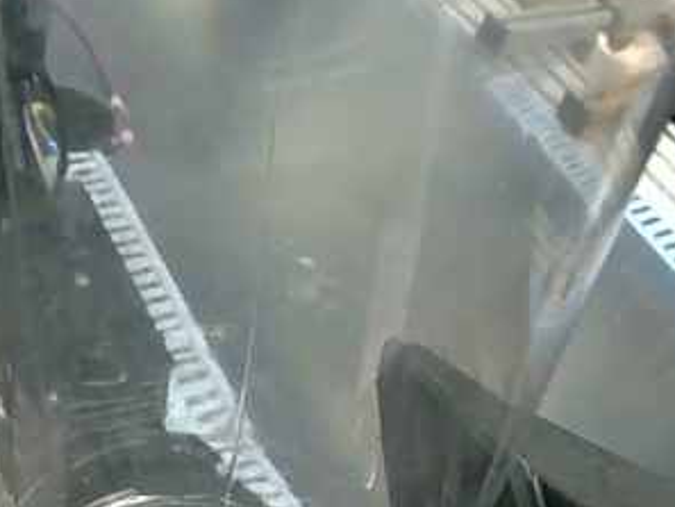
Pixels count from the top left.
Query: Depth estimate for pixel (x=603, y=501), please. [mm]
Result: 83 mm
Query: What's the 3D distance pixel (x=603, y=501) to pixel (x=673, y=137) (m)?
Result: 0.735 m
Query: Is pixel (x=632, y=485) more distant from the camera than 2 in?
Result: yes
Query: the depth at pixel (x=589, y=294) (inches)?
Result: 23.5 in
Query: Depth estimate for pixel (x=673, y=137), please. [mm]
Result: 765 mm
